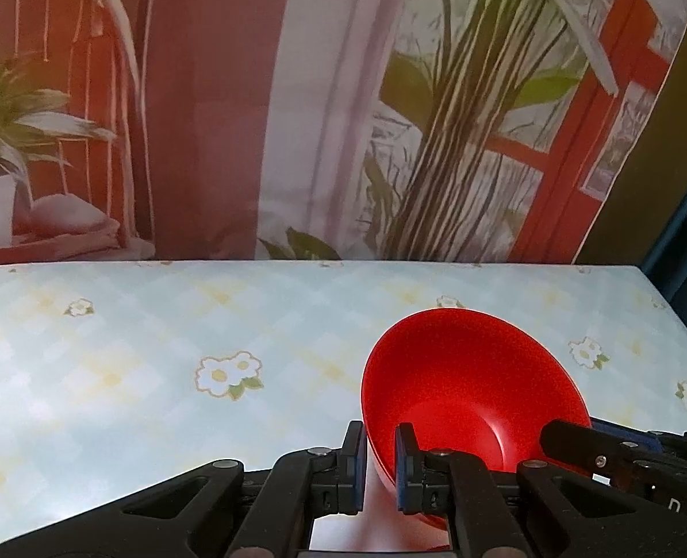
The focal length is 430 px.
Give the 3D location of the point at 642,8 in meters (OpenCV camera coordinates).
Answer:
(0.270, -0.270, 0.276)

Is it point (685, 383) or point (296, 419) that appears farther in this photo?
point (685, 383)

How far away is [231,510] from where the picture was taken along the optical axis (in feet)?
0.259

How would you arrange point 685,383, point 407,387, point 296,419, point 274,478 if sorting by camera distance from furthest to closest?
1. point 685,383
2. point 296,419
3. point 407,387
4. point 274,478

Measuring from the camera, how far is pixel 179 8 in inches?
10.38

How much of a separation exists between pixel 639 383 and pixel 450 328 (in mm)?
257

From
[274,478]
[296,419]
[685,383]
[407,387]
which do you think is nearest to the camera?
[274,478]

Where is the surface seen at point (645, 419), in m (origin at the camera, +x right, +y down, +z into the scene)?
(0.252, 0.112, 0.286)

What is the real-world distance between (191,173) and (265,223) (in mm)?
90

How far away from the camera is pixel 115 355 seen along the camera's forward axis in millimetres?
260

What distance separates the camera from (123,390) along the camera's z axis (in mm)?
241

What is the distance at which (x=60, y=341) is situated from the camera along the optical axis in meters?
0.257

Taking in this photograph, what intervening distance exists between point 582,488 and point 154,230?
1.369 feet

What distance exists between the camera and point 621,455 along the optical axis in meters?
0.125

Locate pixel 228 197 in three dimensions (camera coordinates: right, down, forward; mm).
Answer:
(-107, -77, 393)

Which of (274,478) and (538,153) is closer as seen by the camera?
(274,478)

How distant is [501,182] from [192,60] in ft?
0.999

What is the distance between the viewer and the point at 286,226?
42.7 cm

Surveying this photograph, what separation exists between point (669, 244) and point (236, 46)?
660mm

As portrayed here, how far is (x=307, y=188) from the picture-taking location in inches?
15.74

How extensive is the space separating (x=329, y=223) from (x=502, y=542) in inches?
15.22

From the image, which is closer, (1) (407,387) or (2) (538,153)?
(1) (407,387)

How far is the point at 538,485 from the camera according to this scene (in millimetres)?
75
